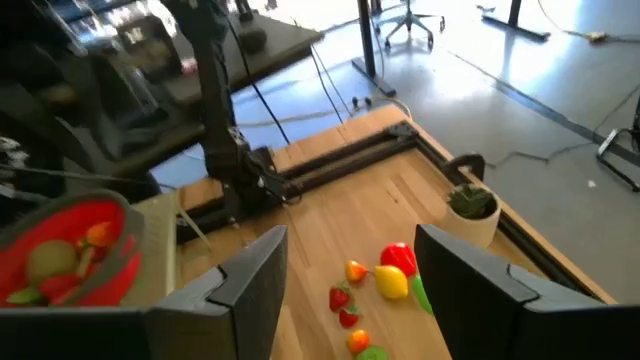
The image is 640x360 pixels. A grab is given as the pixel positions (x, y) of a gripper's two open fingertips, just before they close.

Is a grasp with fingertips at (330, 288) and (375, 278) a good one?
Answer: No

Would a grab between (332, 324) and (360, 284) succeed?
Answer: No

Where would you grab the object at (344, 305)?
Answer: [[317, 308], [365, 299]]

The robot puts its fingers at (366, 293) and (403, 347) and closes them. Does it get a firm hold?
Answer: No

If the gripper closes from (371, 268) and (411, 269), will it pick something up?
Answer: No

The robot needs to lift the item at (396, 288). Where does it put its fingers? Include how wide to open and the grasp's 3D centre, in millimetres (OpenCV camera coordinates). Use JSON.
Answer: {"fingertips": [[370, 288], [414, 284]], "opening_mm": 65, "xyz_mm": [100, 160, 488]}

